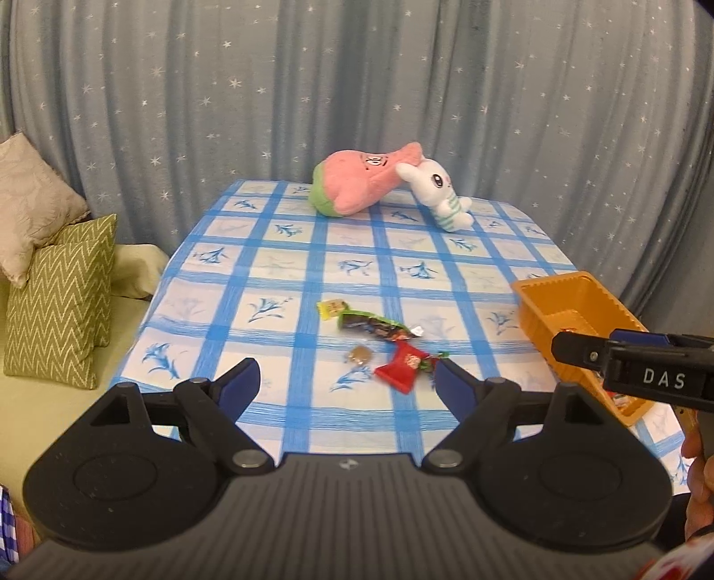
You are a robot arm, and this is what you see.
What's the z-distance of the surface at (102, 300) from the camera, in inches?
29.5 in
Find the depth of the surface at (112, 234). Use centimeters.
79.4 cm
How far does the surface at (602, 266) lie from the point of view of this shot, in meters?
1.061 m
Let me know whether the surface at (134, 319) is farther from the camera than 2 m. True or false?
false
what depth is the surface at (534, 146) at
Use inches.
33.0 in
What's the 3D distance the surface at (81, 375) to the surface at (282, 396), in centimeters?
64.6 cm
